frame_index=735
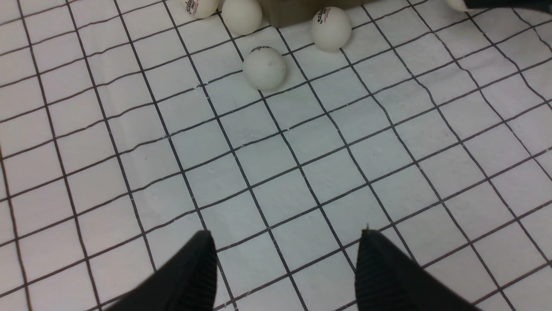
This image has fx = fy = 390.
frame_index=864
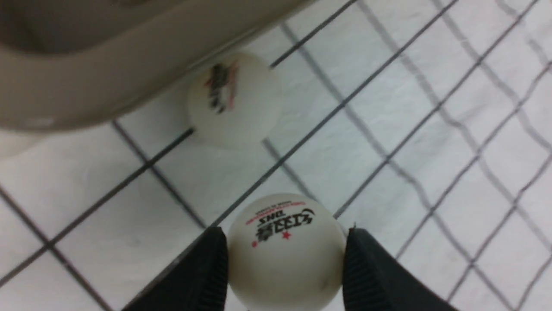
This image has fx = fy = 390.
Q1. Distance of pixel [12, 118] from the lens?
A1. Its depth is about 8.0 centimetres.

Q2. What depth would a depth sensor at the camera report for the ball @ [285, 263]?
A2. Close to 11.0 centimetres.

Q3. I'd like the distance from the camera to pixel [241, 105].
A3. Maybe 15.4 centimetres.

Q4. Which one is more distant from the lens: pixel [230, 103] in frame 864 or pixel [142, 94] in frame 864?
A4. It's pixel [230, 103] in frame 864.

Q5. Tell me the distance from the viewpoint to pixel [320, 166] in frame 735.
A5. 34.7 centimetres from the camera.

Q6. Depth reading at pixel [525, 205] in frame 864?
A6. The camera is 24.0 centimetres from pixel [525, 205] in frame 864.

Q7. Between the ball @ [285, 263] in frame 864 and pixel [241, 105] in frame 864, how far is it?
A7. Approximately 6.9 centimetres.

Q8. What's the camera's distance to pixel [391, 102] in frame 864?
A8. Somewhere near 22.3 centimetres.

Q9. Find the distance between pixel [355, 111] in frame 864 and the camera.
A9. Close to 21.4 centimetres.

